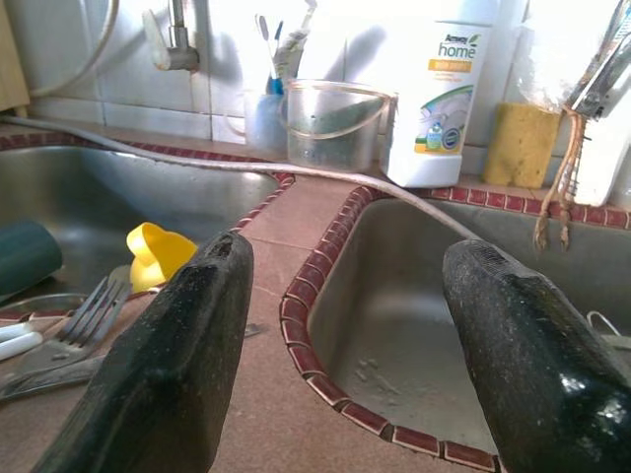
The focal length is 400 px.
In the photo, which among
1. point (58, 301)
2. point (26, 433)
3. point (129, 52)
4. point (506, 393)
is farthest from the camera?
point (129, 52)

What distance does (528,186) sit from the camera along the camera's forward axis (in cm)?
45.4

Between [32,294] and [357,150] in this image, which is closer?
[357,150]

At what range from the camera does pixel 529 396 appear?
62 millimetres

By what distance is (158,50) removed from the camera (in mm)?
477

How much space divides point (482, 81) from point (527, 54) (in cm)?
6.3

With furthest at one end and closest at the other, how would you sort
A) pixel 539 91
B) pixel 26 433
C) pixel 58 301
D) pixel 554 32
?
pixel 58 301, pixel 539 91, pixel 554 32, pixel 26 433

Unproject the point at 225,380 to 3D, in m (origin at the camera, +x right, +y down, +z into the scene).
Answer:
(-0.017, 0.028, 0.074)

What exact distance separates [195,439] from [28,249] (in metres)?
0.514

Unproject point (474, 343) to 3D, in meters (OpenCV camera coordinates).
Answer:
(0.033, 0.023, 0.082)

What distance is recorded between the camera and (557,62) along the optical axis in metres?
0.365

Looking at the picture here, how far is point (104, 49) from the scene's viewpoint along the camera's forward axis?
22.63 inches

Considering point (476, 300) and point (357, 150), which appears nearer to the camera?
point (476, 300)

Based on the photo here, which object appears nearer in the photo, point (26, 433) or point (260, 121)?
point (26, 433)

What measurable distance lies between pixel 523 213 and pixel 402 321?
0.179 metres

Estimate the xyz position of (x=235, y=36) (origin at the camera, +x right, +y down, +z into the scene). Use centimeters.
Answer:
(-10.5, -25.7, 52.0)

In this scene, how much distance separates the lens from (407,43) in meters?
0.395

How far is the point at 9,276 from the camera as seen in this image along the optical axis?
0.444 meters

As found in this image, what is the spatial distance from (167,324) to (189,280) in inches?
0.45

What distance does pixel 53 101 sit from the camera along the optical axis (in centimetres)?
63.5

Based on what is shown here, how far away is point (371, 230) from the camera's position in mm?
428

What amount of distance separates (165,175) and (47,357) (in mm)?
381

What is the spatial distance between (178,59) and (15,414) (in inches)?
18.15
